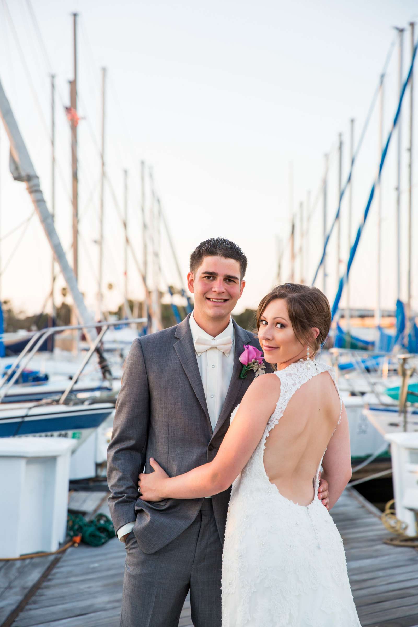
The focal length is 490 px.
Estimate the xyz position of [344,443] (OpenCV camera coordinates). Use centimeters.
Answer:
(55, 52, 197)

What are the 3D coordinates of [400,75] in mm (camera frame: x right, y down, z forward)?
(4937, -6122, 12625)

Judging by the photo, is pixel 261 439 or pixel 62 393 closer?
pixel 261 439

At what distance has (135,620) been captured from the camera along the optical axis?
6.12 ft

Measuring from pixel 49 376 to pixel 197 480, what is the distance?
381 inches

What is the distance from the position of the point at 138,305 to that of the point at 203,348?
2013cm

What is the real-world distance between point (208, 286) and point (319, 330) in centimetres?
50

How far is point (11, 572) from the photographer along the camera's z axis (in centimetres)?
384

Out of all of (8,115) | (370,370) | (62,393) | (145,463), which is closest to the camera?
(145,463)

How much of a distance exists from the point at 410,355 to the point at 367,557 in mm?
2136

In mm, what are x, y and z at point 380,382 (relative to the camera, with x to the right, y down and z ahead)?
(3478, 1391, 9938)

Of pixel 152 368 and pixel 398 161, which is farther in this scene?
pixel 398 161

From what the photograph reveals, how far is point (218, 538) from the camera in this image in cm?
192

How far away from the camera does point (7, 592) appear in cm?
353

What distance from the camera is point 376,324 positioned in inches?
533

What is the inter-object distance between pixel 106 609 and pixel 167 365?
2.31 metres

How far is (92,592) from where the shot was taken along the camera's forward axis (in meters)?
3.62

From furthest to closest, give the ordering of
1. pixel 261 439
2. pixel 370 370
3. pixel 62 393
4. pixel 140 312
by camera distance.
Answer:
pixel 140 312
pixel 370 370
pixel 62 393
pixel 261 439

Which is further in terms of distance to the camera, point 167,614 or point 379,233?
point 379,233

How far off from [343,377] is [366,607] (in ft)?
26.9

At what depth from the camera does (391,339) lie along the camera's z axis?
39.4ft

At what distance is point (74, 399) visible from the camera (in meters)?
5.65

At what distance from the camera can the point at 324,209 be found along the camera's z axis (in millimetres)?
16734
